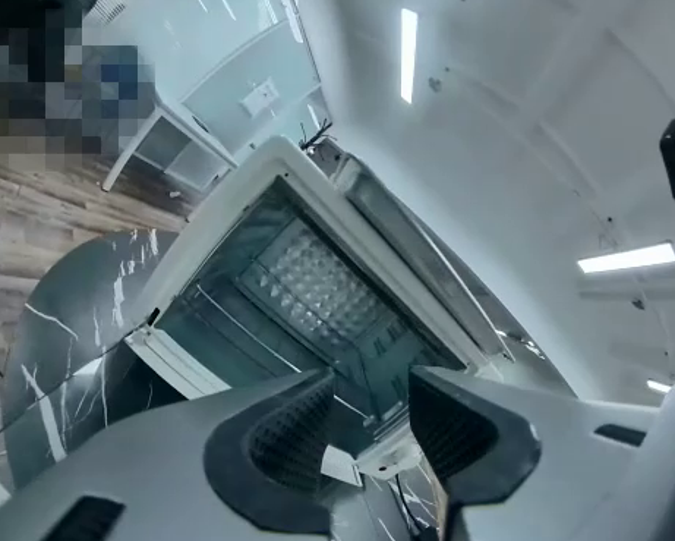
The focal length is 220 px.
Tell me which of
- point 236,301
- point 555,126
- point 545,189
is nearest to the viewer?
point 236,301

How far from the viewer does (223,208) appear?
17.8 centimetres

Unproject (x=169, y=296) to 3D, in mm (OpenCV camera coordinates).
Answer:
(-167, 27, 195)

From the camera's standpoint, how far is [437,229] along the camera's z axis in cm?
307.2

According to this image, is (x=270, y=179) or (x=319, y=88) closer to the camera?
(x=270, y=179)

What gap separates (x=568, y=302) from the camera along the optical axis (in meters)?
2.559

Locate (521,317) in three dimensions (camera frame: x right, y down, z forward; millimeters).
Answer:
(2820, 764, 2690)

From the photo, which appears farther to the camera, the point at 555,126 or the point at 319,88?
the point at 319,88

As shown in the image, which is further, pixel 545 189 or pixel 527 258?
pixel 527 258

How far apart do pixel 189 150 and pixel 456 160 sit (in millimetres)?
3865

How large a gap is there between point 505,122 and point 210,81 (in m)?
3.609

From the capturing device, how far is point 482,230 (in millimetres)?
2988

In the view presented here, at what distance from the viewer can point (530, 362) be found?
10.498 ft

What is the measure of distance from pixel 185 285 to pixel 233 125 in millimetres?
3152

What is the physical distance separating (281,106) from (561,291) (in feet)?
17.422

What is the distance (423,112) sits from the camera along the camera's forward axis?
2.909 metres

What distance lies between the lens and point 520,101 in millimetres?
1682

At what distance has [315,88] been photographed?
2.721 metres

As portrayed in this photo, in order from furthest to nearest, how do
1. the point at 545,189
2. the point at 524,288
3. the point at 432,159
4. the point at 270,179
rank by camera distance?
the point at 432,159, the point at 524,288, the point at 545,189, the point at 270,179

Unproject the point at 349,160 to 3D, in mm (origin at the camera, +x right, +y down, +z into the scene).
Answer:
(7, -82, 153)

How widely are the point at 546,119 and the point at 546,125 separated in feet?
0.271

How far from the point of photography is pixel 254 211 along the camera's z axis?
21.5cm

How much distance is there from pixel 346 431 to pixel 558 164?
3529mm
